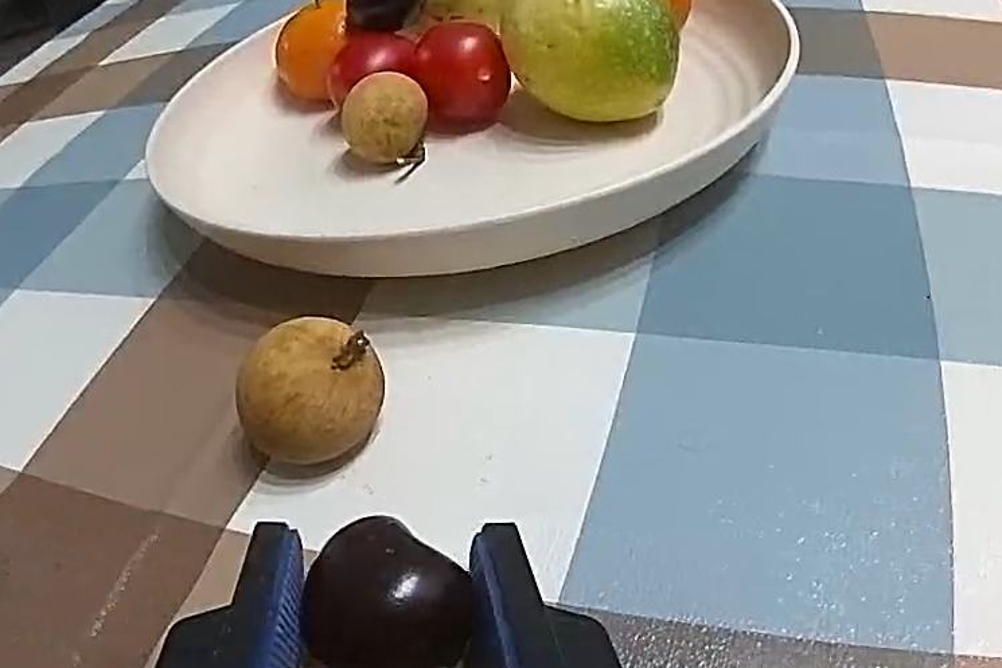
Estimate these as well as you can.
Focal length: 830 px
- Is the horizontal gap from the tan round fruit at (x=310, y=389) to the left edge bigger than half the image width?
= no
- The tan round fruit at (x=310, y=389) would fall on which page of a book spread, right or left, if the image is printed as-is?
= left
